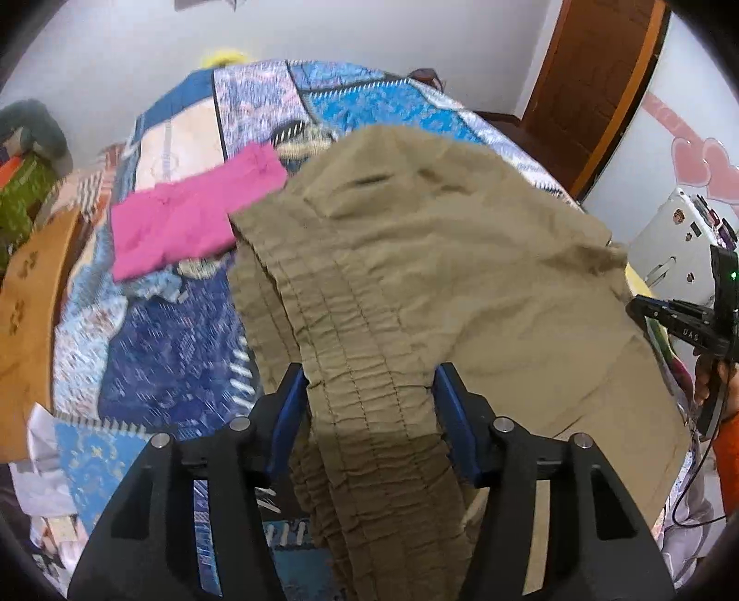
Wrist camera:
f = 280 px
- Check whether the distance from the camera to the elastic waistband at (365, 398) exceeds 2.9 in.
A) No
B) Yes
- B
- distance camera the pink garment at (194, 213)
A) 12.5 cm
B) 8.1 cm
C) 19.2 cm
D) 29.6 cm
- D
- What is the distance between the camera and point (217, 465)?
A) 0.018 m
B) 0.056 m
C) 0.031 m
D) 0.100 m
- B
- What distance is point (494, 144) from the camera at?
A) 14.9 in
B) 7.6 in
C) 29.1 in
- A
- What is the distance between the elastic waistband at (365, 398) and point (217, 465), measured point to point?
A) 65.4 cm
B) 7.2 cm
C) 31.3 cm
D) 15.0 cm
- B
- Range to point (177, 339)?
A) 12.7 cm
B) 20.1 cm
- B
